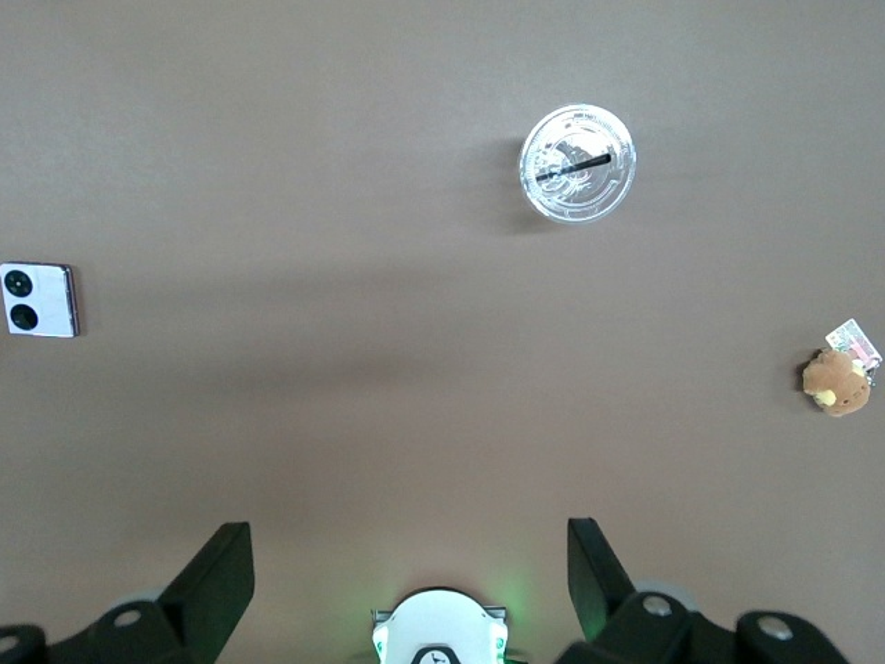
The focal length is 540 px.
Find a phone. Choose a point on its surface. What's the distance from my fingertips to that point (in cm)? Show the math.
Where the fingertips would meet: pixel (410, 528), depth ≈ 16.4 cm
Phone: pixel (38, 289), depth ≈ 61.4 cm
Ahead = object depth - fingertip depth = 61.4 - 16.4 = 45.0 cm
Right of the fingertips ≈ -46.2 cm
Down from the fingertips ≈ -11.1 cm
Distance = sqrt(ahead^2 + right^2 + down^2) = sqrt(45.0^2 + (-46.2)^2 + (-11.1)^2) = 65.4 cm
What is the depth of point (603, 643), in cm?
9.1
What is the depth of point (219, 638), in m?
0.125
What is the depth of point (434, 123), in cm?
57.2
